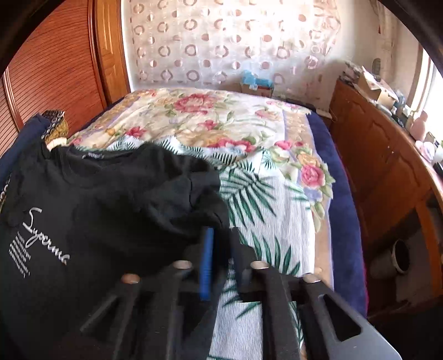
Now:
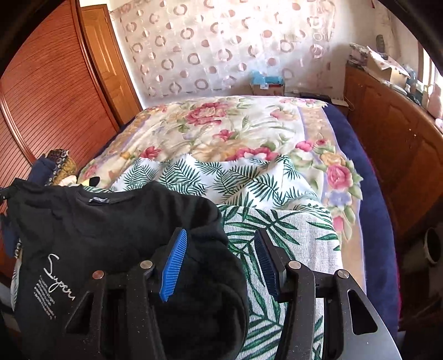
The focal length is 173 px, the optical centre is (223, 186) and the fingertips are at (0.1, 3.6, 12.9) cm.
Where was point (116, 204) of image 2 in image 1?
[111, 159]
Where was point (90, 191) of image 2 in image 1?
[82, 150]
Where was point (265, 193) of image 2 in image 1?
[242, 175]
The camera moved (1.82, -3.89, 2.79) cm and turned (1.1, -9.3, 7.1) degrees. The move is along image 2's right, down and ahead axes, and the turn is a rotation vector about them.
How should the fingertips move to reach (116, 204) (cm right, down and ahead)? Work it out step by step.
Match in image 1: (111, 159)
Lens distortion: too large to triangulate
Depth: about 19.3 cm
Right of the camera: about -14.0 cm
Down from the camera: about 2.4 cm
From the fingertips = (right, down, depth) - fingertips = (-14.0, 2.4, 19.3) - (0.1, 3.6, 12.9) = (-14.1, -1.2, 6.4) cm
If I closed now, would that point be between the fingertips? no
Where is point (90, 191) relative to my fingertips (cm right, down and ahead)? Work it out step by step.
Match in image 1: (82, 150)
Lens distortion: too large to triangulate
Depth: about 24.0 cm
Right of the camera: about -23.8 cm
Down from the camera: about 0.9 cm
From the fingertips = (right, down, depth) - fingertips = (-23.8, 0.9, 24.0) - (0.1, 3.6, 12.9) = (-23.9, -2.7, 11.1) cm
If I closed now, would that point be between the fingertips? no
